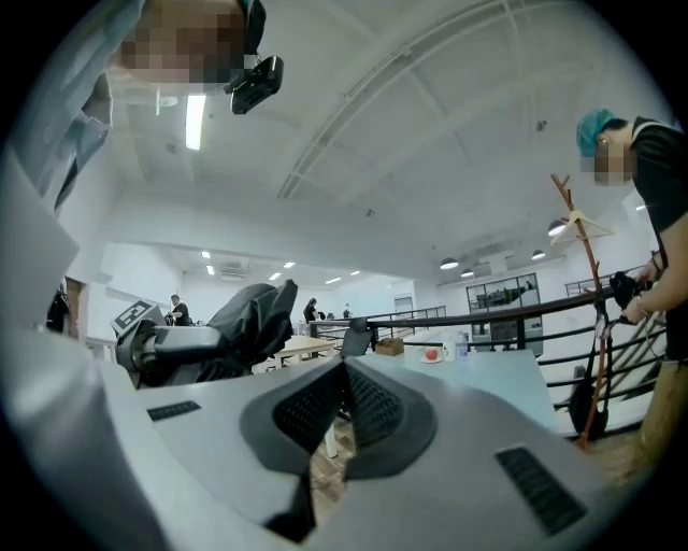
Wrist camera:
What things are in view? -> In view are gripper jaws, several people, tables, a dark railing, a wooden coat stand with a hanger, a plate with a red item, ceiling lights and a black-covered object.
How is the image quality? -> Fisheye distortion, dark corners, slightly soft, indoor lighting.
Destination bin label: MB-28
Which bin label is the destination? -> The destination bin label is MB-28.
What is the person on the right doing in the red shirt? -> The person on the right is wearing a black shirt, not a red one, and is holding something dark in their hands.
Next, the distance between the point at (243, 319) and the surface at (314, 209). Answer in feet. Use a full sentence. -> From the point at (243, 319) to the surface at (314, 209) it is 11.7 ft.
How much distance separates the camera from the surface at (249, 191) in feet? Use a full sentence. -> The distance from the camera to the surface at (249, 191) is 8.7 ft.
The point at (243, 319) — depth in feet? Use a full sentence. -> The range from the camera to the point at (243, 319) is 0.6 ft.
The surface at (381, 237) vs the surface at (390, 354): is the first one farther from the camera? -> Yes.
